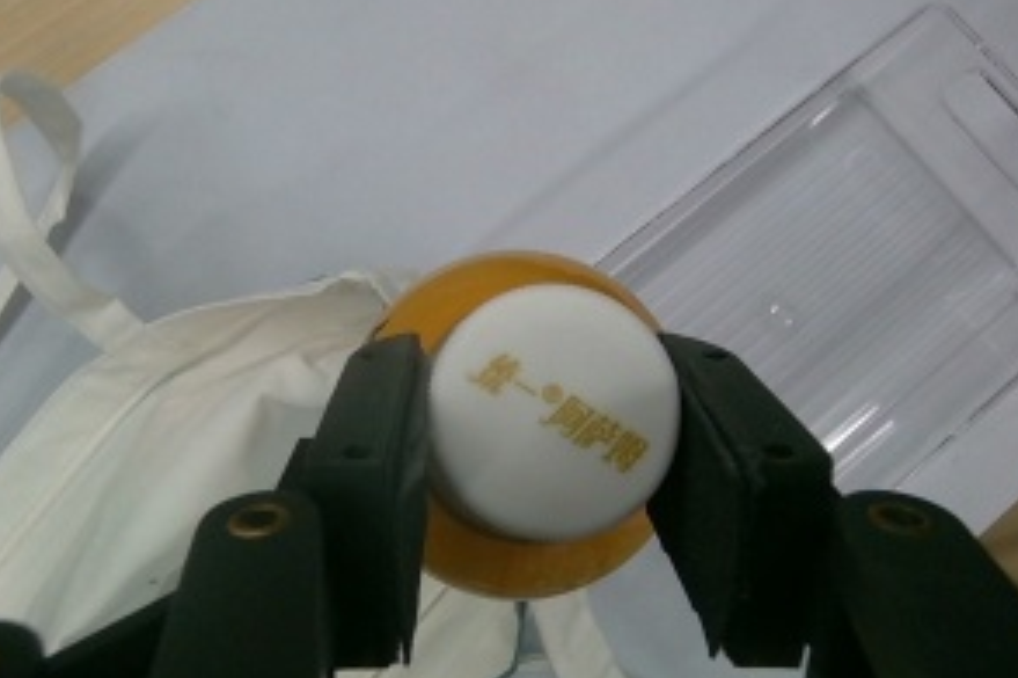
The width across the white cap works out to 2.9 cm.
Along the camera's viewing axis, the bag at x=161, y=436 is 32.1 cm out.
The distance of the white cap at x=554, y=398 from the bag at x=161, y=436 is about 27.2 cm.
